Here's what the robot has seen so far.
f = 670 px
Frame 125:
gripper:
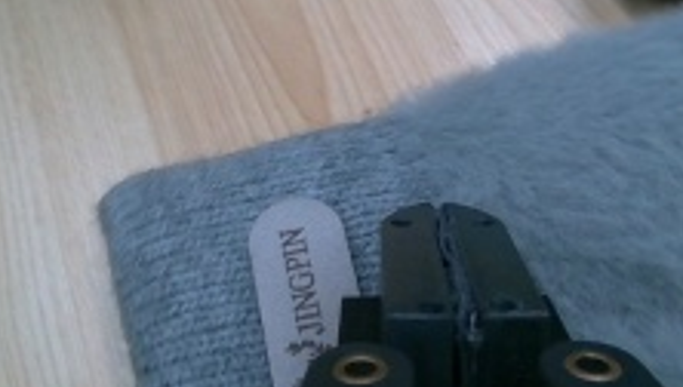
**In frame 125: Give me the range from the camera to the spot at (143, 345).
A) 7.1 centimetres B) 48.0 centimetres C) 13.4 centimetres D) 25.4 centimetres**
C) 13.4 centimetres

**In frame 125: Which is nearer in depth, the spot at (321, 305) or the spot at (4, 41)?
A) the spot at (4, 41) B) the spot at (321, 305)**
B) the spot at (321, 305)

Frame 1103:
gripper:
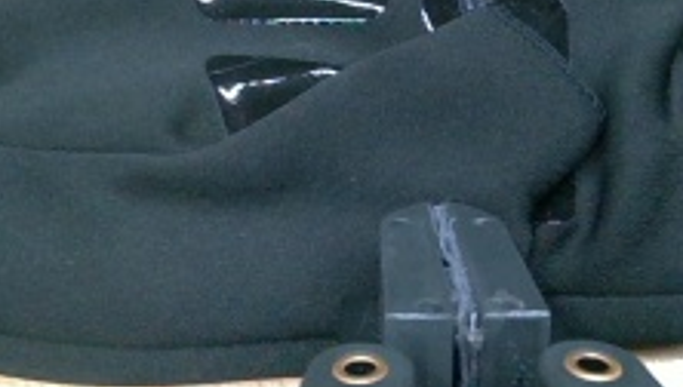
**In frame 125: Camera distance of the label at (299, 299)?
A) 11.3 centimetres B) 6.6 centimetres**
A) 11.3 centimetres

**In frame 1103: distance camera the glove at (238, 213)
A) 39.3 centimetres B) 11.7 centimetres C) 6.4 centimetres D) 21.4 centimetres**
B) 11.7 centimetres

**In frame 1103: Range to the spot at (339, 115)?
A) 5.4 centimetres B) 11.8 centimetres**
B) 11.8 centimetres

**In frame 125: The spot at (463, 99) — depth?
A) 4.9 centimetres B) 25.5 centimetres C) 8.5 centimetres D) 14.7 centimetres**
D) 14.7 centimetres

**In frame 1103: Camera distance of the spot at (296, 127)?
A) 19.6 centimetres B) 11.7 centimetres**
B) 11.7 centimetres

